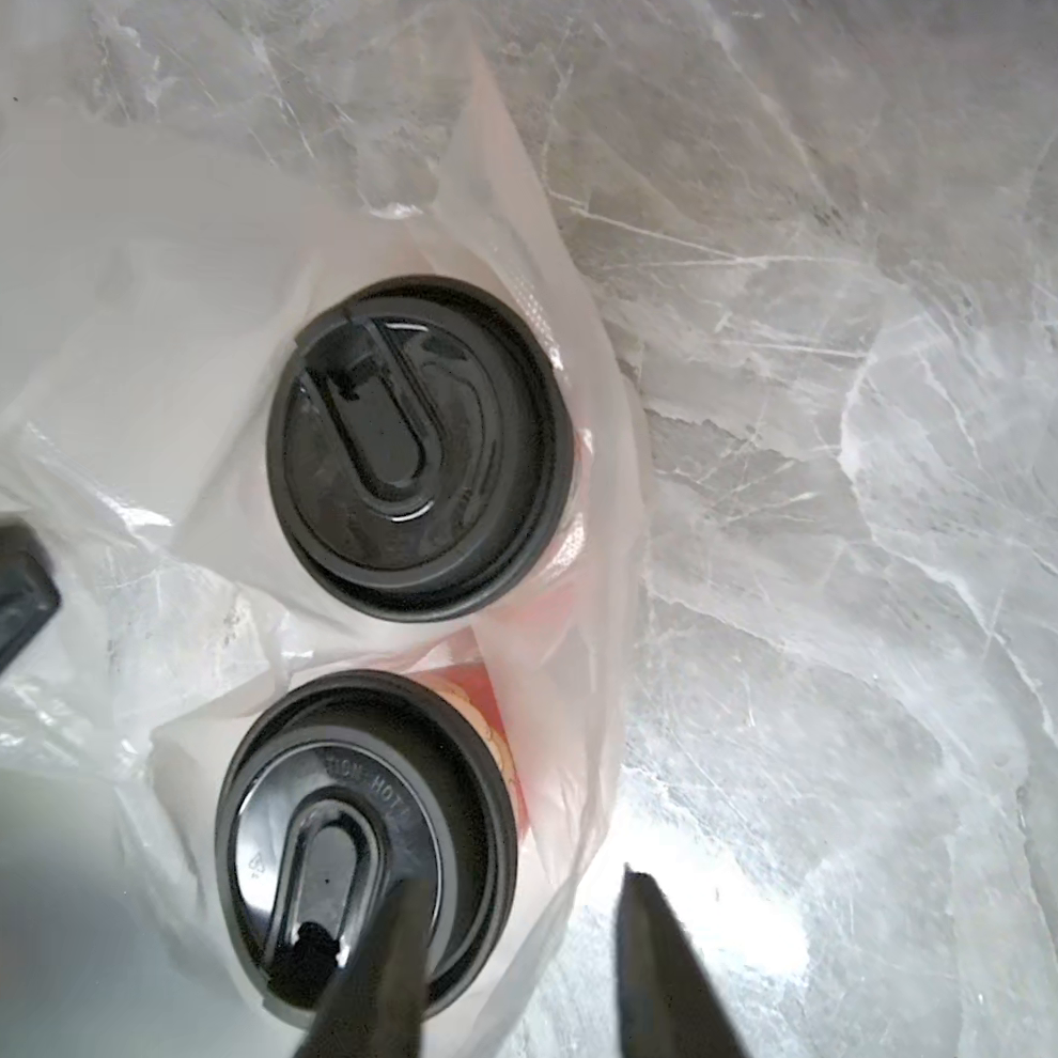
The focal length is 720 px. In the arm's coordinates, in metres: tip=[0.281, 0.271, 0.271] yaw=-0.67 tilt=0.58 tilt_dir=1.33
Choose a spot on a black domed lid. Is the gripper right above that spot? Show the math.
Black domed lid: pixel (416, 461)
Where the gripper would land: (648, 657)
Error right in the image: about -0.046 m
Error up in the image: about 0.068 m
Image right, in the arm's axes = (cos(yaw), sin(yaw)) = (cos(-0.67), sin(-0.67)) = (0.784, -0.621)
Image up, in the arm's axes = (-sin(yaw), cos(yaw)) = (0.621, 0.784)
Move = error right * image right + error up * image up = -0.046 * (0.784, -0.621) + 0.068 * (0.621, 0.784) = (0.006, 0.082) m
Target = tip + move = (0.281, 0.271) + (0.006, 0.082) = (0.287, 0.353) m
Length of the move = sqrt(0.006^2 + 0.082^2) = 0.082 m
Lined up (within 0.02 m)? 0.082 >= 0.02, so no
